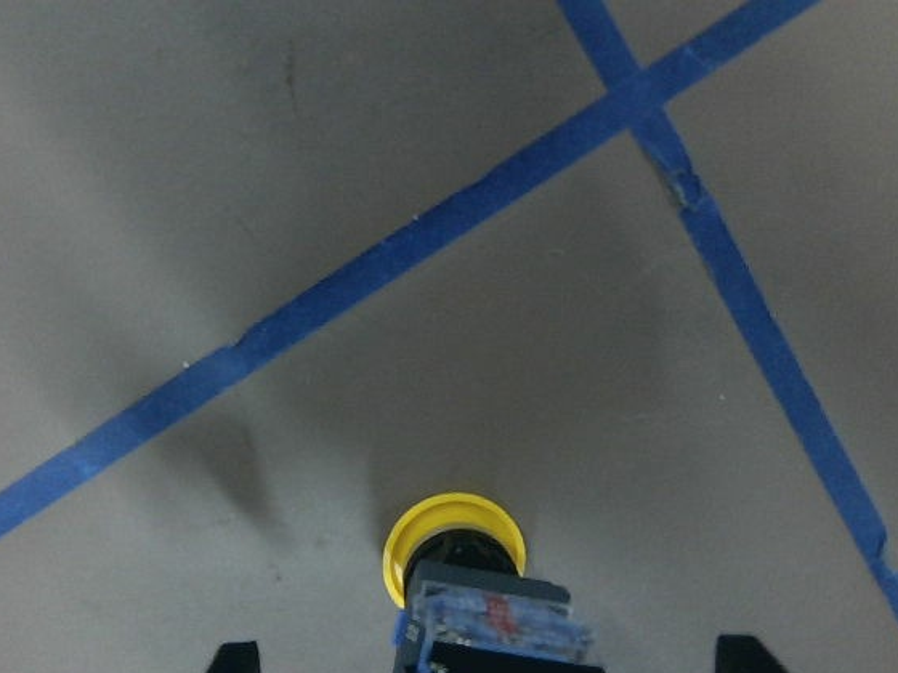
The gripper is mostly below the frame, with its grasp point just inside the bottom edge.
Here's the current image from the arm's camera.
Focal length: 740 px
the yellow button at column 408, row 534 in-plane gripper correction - 0.017 m left / 0.014 m up
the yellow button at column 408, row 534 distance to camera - 0.200 m
